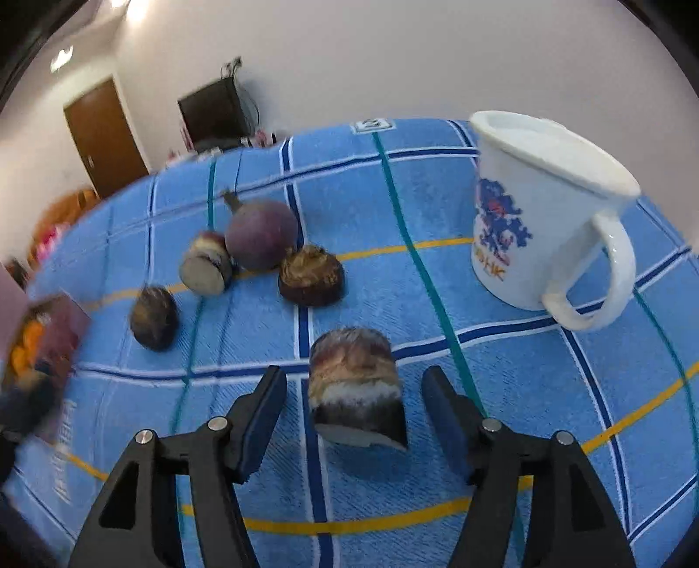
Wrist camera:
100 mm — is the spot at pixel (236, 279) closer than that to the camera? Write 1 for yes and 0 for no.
0

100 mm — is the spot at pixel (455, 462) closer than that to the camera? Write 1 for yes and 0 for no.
1

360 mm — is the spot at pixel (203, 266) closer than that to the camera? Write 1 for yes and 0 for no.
1

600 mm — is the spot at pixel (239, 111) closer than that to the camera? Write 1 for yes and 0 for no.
0

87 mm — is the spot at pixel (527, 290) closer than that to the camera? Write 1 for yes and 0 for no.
0

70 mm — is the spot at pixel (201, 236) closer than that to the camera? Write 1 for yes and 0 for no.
0

